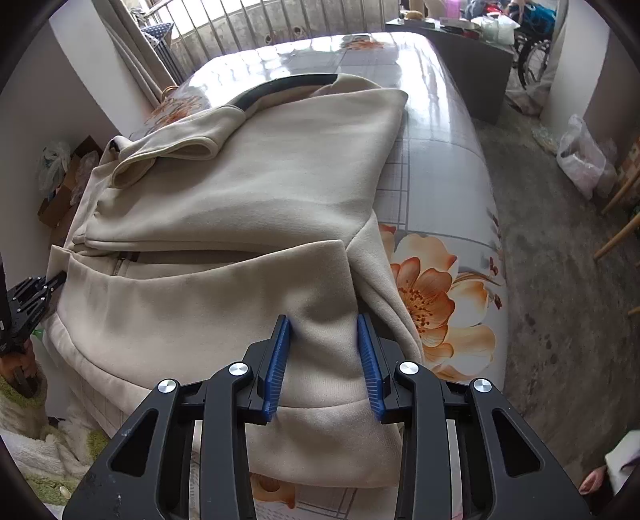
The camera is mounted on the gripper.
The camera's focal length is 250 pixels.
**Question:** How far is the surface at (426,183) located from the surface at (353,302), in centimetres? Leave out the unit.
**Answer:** 10.5

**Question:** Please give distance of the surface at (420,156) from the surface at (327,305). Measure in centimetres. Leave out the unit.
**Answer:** 14.1

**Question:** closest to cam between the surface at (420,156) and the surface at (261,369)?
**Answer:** surface at (261,369)

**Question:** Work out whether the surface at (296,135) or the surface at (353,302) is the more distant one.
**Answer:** surface at (296,135)

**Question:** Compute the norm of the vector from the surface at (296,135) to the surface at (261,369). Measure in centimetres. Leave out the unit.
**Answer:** 17.9

